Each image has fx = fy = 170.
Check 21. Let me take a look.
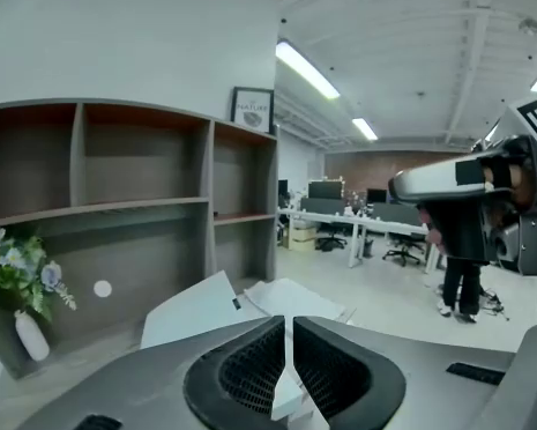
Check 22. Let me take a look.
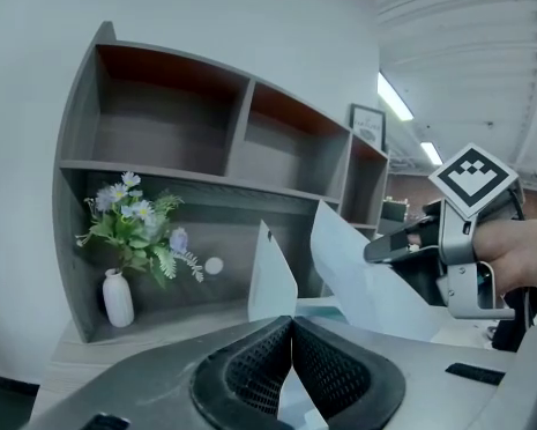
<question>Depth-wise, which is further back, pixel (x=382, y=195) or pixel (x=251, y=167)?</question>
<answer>pixel (x=382, y=195)</answer>
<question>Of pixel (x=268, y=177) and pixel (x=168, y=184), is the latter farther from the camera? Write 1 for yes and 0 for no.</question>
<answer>0</answer>
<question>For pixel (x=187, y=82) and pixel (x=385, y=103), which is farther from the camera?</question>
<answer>pixel (x=385, y=103)</answer>
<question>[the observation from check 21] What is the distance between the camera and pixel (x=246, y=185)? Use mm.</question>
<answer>695</answer>
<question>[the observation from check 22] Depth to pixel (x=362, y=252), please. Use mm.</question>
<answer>223</answer>
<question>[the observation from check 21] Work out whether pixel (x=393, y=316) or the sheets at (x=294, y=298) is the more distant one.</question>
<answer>pixel (x=393, y=316)</answer>
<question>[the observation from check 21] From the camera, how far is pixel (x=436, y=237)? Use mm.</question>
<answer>122</answer>
